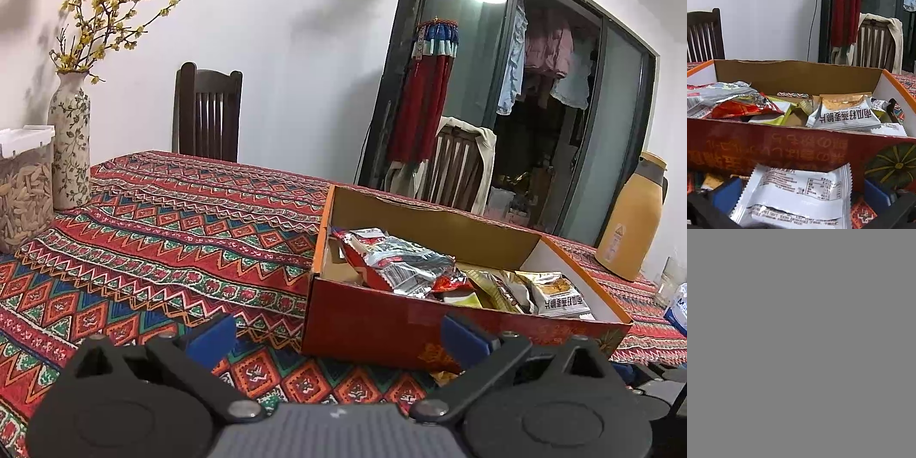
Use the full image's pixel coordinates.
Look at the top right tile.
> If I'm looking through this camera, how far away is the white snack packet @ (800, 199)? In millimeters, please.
About 130mm
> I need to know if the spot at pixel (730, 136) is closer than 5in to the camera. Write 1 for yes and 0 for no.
0
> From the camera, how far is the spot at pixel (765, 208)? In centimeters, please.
About 11.4cm
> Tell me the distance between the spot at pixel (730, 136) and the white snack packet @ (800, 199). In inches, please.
About 2.9in
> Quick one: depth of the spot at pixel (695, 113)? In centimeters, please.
About 20.7cm
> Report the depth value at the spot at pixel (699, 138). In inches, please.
About 6.5in
